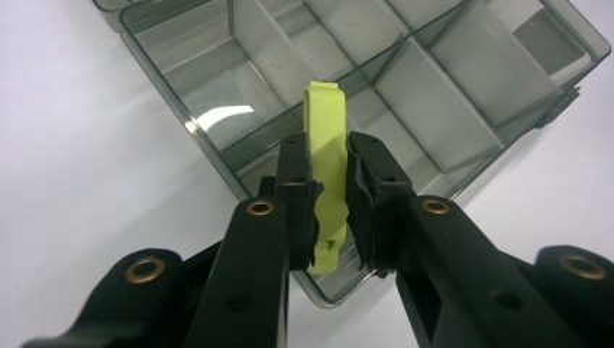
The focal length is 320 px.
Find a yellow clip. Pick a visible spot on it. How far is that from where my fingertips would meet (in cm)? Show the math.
Where the fingertips would meet: at (321, 160), depth ≈ 10.8 cm
Yellow clip: at (325, 97), depth ≈ 9.7 cm
Forward = object depth - fingertip depth = 9.7 - 10.8 = -1.1 cm
Right of the fingertips ≈ 0.1 cm
Down from the fingertips ≈ -1.9 cm
Straight-line distance = √(forward² + right² + down²) = √((-1.1)² + 0.1² + (-1.9)²) = 2.2 cm
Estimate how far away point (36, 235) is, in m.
0.126
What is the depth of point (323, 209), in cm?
9.9
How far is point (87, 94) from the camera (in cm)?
14.5
